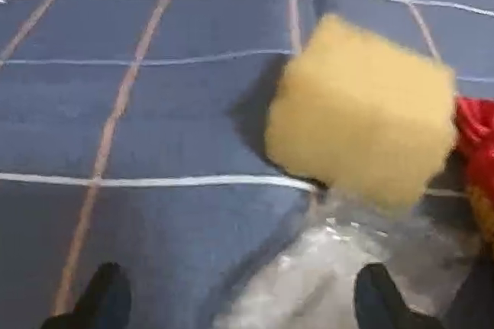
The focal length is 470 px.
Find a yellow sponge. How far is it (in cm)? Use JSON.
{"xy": [361, 110], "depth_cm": 15.4}
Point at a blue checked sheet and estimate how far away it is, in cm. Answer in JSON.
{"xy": [34, 124], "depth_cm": 21.3}
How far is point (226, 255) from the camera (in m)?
0.162
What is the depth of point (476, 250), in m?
0.158
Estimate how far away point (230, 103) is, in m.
0.222
